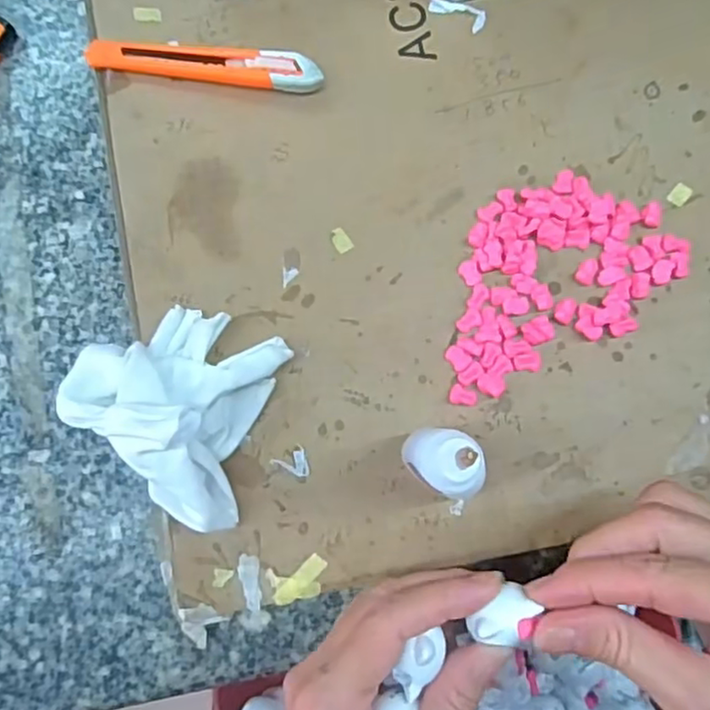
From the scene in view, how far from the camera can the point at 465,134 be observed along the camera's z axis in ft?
1.059

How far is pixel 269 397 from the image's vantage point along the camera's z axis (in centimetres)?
29.3

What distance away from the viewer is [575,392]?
297mm

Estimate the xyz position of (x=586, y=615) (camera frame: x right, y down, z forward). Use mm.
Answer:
(78, 88, 220)

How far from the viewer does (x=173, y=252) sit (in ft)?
1.026

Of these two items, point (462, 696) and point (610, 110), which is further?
point (610, 110)

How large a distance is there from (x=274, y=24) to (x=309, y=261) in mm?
132

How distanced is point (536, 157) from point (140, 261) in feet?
0.655

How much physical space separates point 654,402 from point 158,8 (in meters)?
0.319

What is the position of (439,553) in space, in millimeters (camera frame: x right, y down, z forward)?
(37, 88, 286)

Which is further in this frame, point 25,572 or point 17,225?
point 17,225

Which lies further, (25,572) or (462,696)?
(25,572)

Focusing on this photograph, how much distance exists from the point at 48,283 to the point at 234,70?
143 millimetres

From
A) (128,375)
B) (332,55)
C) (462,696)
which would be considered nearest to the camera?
(462,696)

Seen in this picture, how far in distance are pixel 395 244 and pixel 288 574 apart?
161 mm

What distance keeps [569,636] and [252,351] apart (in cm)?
16.8

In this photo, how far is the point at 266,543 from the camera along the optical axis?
0.942 ft

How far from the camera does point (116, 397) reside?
27.4 cm

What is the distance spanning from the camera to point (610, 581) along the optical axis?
0.216m

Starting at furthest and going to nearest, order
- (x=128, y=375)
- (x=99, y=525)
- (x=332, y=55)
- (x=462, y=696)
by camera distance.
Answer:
(x=332, y=55), (x=99, y=525), (x=128, y=375), (x=462, y=696)

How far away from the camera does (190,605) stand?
0.282 m

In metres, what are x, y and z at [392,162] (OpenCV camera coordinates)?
(0.018, -0.095, 0.321)

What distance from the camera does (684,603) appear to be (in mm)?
205
